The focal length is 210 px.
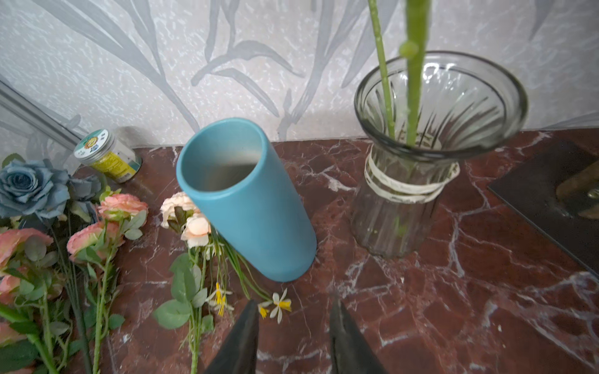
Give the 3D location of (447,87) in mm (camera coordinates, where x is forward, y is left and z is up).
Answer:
(164, -121, 74)

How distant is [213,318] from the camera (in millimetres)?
306

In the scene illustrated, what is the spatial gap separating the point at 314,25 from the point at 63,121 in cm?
66.5

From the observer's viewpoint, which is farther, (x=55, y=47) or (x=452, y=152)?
(x=55, y=47)

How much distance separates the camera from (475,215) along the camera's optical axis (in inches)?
11.85

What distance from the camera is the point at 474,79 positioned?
0.496 ft

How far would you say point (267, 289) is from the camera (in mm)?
310

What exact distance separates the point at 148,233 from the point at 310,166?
0.334 meters

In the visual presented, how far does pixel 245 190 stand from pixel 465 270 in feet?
0.994

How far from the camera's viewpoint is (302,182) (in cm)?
39.0

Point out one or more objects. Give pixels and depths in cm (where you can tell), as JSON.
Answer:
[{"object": "glass vase", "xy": [389, 227]}, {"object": "blue vase", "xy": [259, 227], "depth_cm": 17.2}]

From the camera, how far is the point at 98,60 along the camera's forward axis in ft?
1.270

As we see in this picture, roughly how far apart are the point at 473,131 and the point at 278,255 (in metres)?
0.190

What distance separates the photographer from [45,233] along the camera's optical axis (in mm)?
365

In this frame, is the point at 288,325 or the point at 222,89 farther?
the point at 222,89

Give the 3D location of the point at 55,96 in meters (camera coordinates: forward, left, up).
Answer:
(0.471, 0.533, 0.193)

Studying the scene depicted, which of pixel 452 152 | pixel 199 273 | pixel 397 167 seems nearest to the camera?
pixel 452 152

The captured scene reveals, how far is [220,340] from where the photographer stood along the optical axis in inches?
11.44
